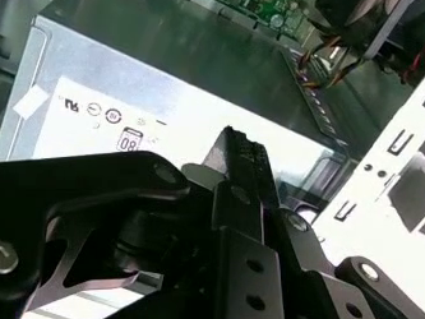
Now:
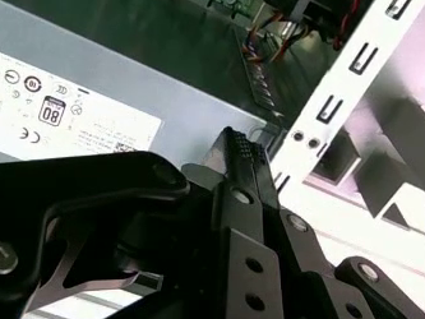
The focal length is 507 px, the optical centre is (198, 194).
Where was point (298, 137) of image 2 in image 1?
[367, 168]
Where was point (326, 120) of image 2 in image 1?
[395, 152]
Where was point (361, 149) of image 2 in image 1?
hidden
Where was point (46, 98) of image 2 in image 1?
[125, 129]
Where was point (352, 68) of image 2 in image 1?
out of view
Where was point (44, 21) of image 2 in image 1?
[129, 57]
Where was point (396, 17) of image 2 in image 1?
out of view
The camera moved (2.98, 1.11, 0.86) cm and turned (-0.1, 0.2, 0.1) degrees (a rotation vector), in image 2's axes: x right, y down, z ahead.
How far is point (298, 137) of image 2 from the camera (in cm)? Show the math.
Same point in image 1: (367, 168)
Lens distortion: small
With the camera's turn undone = (367, 168) rotated by (0.1, -0.2, -0.1) degrees = (365, 167)
Parallax in x = 365 - 298 = 67 px
Pixels from centre = 365 - 198 = 167 px
Depth = (focal length * move right - pixels from centre * move ahead) / parallax = (507 * 2.98 - 167 * 0.86) / 67 = (1510.86 - 143.62) / 67 = 1367.24 / 67 = 20.4 cm
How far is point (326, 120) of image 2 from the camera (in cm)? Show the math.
Same point in image 1: (395, 152)
Lens distortion: small
With the camera's turn undone = (395, 152) rotated by (0.1, -0.2, -0.1) degrees = (393, 151)
Parallax in x = 393 - 326 = 67 px
Pixels from centre = 393 - 198 = 195 px
Depth = (focal length * move right - pixels from centre * move ahead) / parallax = (507 * 2.98 - 195 * 0.86) / 67 = (1510.86 - 167.7) / 67 = 1343.16 / 67 = 20.0 cm
